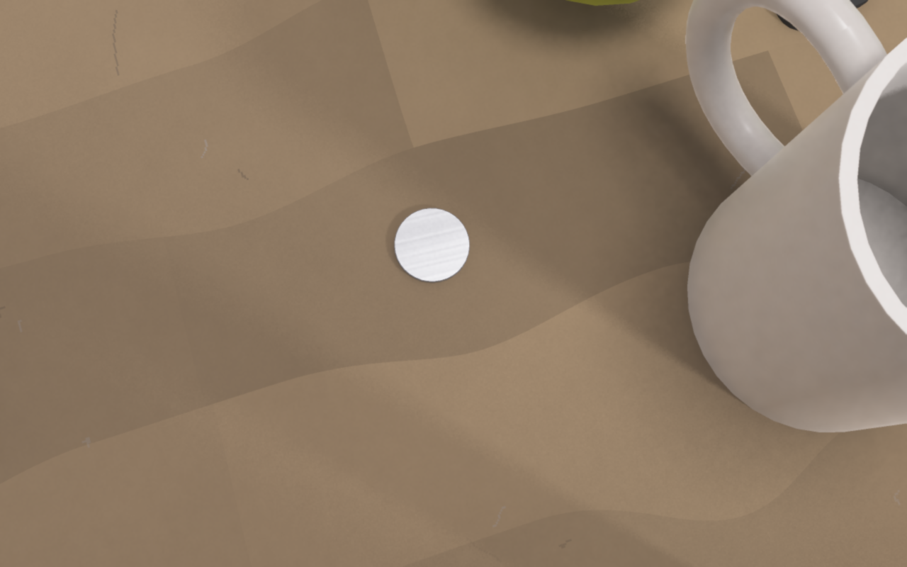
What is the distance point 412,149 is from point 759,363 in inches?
3.94

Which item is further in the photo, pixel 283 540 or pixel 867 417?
pixel 283 540

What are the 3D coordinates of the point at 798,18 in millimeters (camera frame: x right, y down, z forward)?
(63, -48, 215)

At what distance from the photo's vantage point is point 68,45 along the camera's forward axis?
29.7 cm

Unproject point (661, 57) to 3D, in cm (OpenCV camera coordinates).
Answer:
(5.3, -5.8, 30.4)

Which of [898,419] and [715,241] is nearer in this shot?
[898,419]

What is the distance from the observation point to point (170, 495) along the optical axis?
0.28 meters

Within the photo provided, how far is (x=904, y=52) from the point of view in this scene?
7.76 inches

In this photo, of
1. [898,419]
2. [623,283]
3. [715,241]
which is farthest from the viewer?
[623,283]

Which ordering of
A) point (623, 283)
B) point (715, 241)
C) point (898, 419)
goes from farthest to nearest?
point (623, 283) > point (715, 241) > point (898, 419)

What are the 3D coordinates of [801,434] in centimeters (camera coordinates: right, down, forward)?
(8.5, 3.7, 28.8)

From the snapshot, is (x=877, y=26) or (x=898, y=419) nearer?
(x=898, y=419)

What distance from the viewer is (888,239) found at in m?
0.29

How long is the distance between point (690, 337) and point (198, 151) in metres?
0.13

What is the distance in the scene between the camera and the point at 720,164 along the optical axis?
0.30 m

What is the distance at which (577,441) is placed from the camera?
11.24 inches

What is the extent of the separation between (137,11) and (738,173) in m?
0.16

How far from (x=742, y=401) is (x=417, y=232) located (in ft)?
0.29

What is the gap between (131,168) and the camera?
0.959ft

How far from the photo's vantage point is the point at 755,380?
268mm

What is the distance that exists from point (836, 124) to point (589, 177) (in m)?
0.10

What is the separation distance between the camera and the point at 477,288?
29.1 cm
